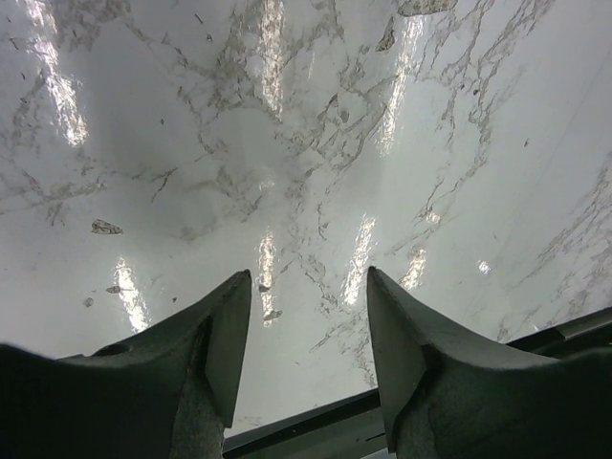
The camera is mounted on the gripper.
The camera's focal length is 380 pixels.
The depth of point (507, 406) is 0.05 m.
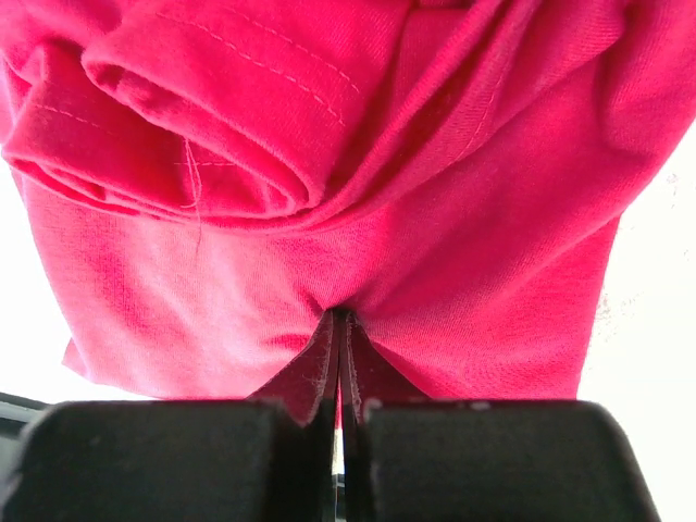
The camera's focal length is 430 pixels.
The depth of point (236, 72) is 0.09 m.
